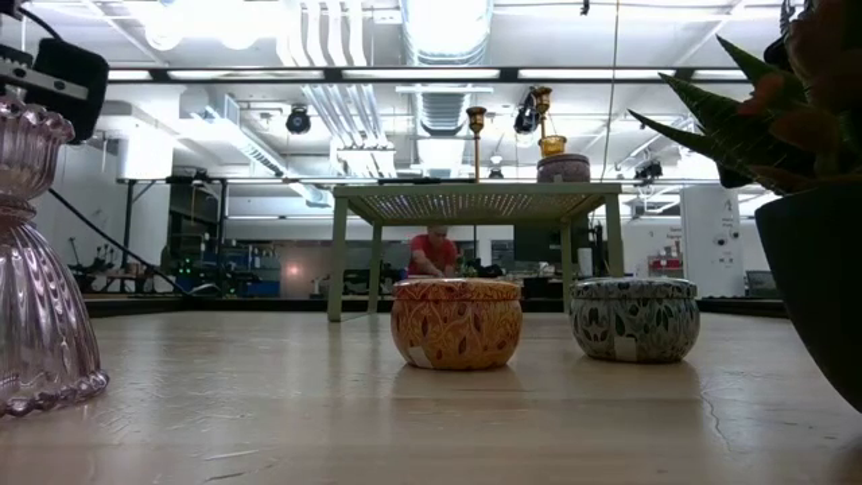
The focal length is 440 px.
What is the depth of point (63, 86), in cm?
30.3
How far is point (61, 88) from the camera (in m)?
0.302
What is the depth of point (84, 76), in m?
0.319
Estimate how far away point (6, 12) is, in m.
0.302
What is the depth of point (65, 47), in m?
0.299
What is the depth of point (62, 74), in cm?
31.1
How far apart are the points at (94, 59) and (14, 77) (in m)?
0.047
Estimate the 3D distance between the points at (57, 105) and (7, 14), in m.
0.069
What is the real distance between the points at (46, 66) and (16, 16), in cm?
4.1
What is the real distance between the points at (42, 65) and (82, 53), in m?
0.029
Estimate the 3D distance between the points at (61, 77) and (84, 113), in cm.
3.4
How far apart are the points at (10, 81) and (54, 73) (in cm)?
2.6
